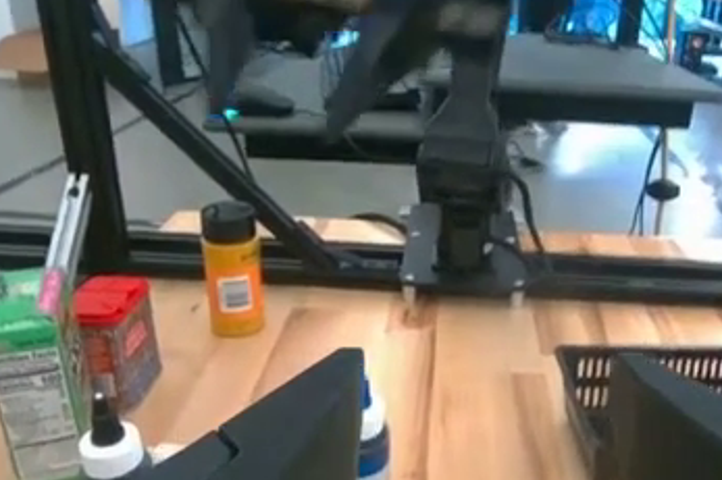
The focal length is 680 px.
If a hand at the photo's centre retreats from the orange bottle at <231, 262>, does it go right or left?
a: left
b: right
b

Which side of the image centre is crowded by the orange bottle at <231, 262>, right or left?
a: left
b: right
a

